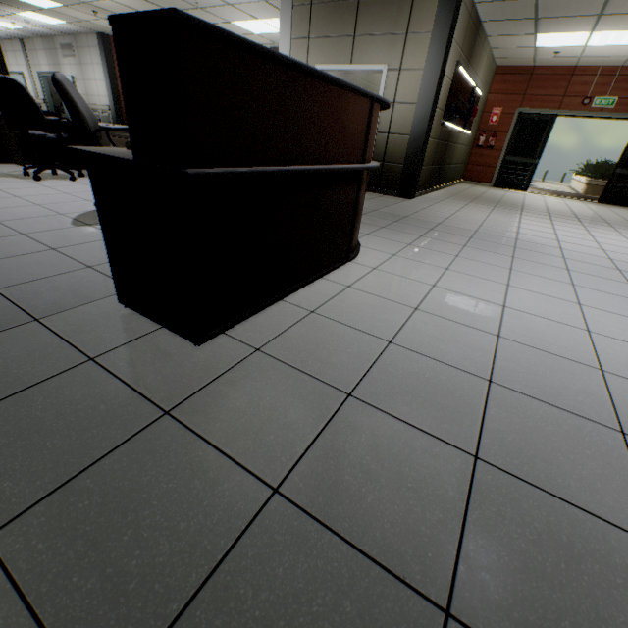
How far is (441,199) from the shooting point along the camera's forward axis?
6816mm

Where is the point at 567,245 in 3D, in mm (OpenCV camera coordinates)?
(3335, -897, 4129)

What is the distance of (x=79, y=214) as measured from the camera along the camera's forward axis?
10.6 feet

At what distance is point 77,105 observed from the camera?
2.86 m

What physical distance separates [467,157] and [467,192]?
2.98m

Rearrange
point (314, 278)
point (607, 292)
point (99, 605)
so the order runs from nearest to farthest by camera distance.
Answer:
point (99, 605)
point (314, 278)
point (607, 292)

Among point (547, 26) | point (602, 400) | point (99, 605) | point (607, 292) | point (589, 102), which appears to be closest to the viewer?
point (99, 605)

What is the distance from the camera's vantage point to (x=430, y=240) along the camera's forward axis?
366 cm

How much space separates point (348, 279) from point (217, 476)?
174 cm

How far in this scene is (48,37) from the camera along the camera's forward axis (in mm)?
12297

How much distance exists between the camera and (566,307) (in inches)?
92.3

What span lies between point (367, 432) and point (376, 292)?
126 centimetres

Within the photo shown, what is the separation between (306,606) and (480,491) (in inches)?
24.6

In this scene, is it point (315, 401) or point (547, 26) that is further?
point (547, 26)

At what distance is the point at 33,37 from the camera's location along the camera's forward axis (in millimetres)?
12695

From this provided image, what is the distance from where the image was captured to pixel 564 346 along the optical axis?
72.4 inches

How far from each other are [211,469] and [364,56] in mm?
7304

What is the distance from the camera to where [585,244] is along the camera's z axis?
428cm

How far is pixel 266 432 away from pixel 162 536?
16.1 inches

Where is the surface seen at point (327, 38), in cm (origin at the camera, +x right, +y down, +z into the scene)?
(26, -532, 607)

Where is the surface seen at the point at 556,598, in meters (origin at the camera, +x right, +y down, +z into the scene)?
(0.60, 0.70, 0.77)

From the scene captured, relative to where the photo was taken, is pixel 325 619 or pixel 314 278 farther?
pixel 314 278
